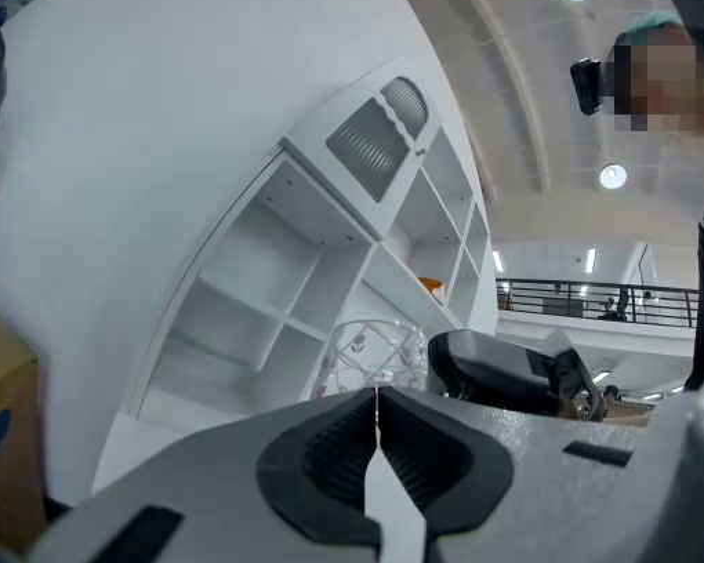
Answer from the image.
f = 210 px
**Question:** Check the photo: how much farther is pixel [369, 148] than pixel [326, 122]? No need to be exact. Reply in plain English.
**Answer:** 85mm more distance.

**Question:** Of pixel [547, 308] and pixel [399, 229], which sits deeper in the scene? Reply in plain English.
**Answer:** I think pixel [547, 308].

**Question:** Which is farther out, pixel [499, 200] or pixel [202, 289]? Reply in plain English.
**Answer:** The farther one is pixel [499, 200].

